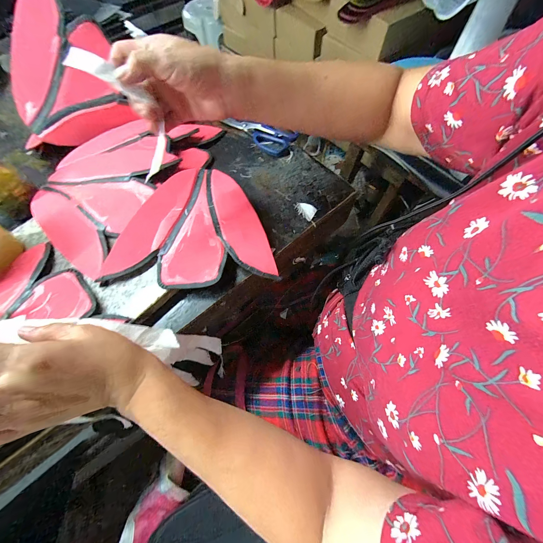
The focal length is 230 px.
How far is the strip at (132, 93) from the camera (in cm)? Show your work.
Edges: (70, 47), (158, 172)
Physical span ≈ 16.5 cm
Apparent span = √((158 - 70)² + (172 - 47)²) = 153 px
Distance from the camera = focal length · physical span / apparent span = 230 · 16.5 / 153 = 24.8 cm
